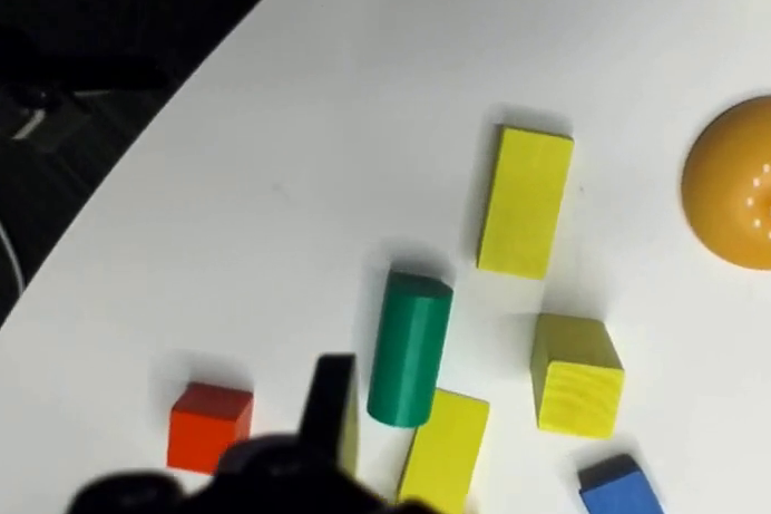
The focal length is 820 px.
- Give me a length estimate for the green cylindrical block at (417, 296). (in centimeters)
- 6.3 cm
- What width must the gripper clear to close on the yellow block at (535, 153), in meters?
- 0.028 m
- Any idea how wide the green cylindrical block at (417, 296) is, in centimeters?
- 2.7 cm
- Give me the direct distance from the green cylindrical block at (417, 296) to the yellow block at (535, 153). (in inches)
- 2.9 in
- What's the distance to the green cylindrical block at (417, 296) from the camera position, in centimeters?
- 32.5 cm
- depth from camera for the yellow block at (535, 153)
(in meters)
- 0.319 m
